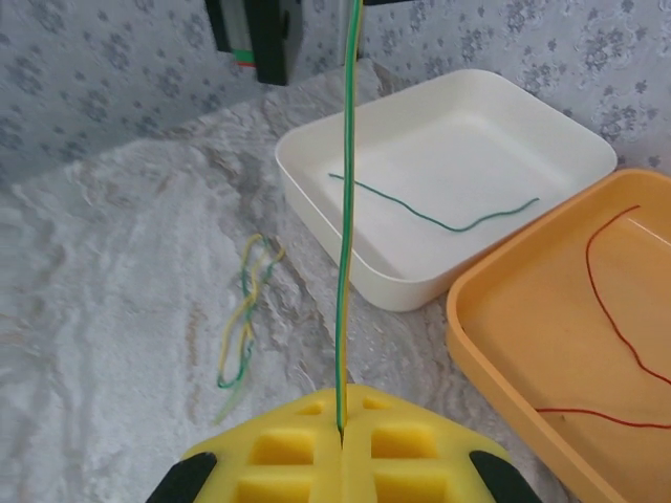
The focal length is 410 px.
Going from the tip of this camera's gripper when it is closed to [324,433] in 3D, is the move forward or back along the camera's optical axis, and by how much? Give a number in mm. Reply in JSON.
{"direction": "back", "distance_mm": 23}

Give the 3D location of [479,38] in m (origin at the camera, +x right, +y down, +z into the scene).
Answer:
(0.205, -0.307, 0.583)

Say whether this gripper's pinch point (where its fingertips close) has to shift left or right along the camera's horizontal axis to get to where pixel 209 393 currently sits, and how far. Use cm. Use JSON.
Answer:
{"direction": "left", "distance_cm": 11.9}

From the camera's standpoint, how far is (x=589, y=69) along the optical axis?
0.485 metres

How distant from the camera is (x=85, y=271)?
17.83 inches

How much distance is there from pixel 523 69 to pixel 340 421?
60.8cm

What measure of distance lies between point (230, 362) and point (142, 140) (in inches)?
15.03

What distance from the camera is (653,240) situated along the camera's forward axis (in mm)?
487

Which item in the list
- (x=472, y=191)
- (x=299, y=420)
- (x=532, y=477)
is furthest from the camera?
(x=472, y=191)

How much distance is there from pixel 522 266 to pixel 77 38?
0.622 metres

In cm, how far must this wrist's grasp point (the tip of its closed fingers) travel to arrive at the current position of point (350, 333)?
32.6

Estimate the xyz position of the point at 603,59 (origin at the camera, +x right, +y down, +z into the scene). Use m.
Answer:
(0.308, -0.223, 0.468)

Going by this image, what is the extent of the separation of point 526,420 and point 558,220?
222mm

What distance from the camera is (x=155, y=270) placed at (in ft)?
1.497

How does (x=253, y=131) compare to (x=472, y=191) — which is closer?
(x=472, y=191)

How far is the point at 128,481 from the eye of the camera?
33.0 cm

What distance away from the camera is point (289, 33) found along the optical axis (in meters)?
0.106

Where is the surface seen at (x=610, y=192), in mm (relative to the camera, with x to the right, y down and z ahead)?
(317, -69, 470)

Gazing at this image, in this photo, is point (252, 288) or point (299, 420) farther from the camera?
point (252, 288)

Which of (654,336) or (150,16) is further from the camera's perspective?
(150,16)

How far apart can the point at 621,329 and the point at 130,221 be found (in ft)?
1.855

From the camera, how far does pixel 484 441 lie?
0.066m

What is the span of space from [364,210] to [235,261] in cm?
17.0

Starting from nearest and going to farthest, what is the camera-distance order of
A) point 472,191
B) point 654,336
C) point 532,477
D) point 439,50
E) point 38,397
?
point 532,477 < point 38,397 < point 654,336 < point 472,191 < point 439,50

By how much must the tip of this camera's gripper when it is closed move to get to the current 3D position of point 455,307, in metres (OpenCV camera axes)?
(0.102, 0.013, 0.261)

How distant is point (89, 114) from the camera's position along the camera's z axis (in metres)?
0.598

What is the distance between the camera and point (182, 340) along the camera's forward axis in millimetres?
407
